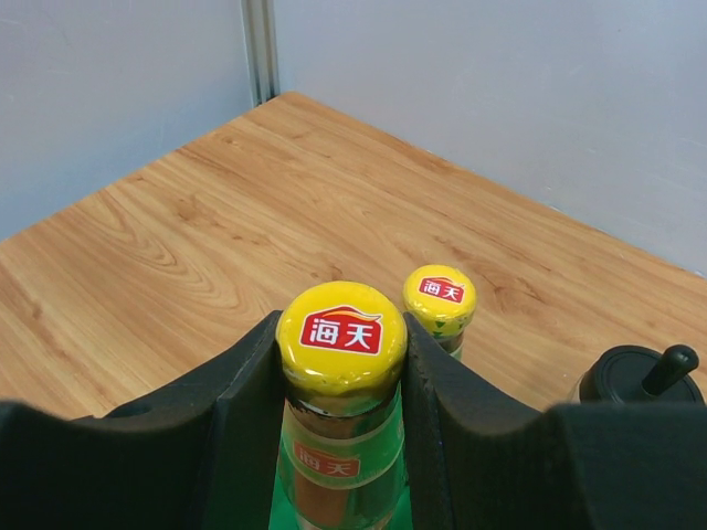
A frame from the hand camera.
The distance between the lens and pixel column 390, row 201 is 54.6 cm.
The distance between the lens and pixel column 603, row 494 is 3.0 cm.
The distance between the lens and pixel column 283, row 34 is 65.7 cm.
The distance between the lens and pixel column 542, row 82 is 47.4 cm.
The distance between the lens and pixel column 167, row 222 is 51.0 cm.
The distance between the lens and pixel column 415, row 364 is 10.4 cm.
